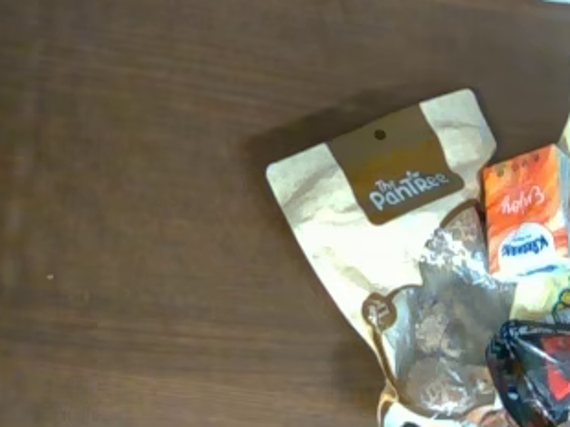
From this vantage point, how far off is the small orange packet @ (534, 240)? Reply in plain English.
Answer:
35.1 centimetres from the camera.
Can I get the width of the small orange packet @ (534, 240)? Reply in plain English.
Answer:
It measures about 4.6 centimetres.
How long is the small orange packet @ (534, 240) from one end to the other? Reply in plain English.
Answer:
Around 7.3 centimetres, longest side.
